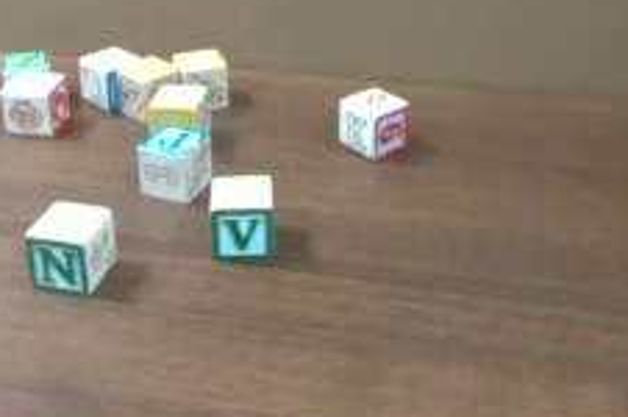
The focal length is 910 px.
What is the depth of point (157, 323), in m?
0.396
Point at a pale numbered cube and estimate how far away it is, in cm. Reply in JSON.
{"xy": [373, 109], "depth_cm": 53.1}
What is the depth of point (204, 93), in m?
0.544
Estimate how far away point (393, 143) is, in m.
0.539
